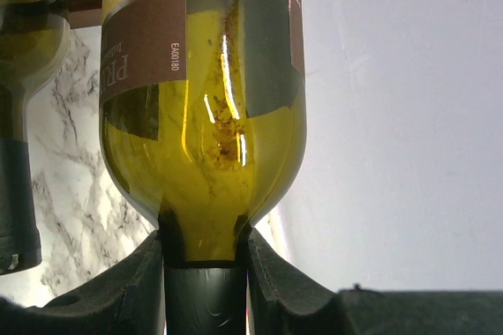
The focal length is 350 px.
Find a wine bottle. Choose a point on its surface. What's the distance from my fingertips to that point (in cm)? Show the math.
Where the fingertips would meet: pixel (209, 234), depth ≈ 14.9 cm
Wine bottle: pixel (201, 100), depth ≈ 9.6 cm
Forward = object depth - fingertip depth = 9.6 - 14.9 = -5.3 cm
Right of the fingertips ≈ 0.0 cm
Down from the fingertips ≈ -4.4 cm
Straight-line distance = sqrt(forward^2 + right^2 + down^2) = sqrt((-5.3)^2 + 0.0^2 + (-4.4)^2) = 6.9 cm
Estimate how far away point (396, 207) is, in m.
0.307
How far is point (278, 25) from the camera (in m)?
0.105
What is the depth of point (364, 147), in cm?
31.4
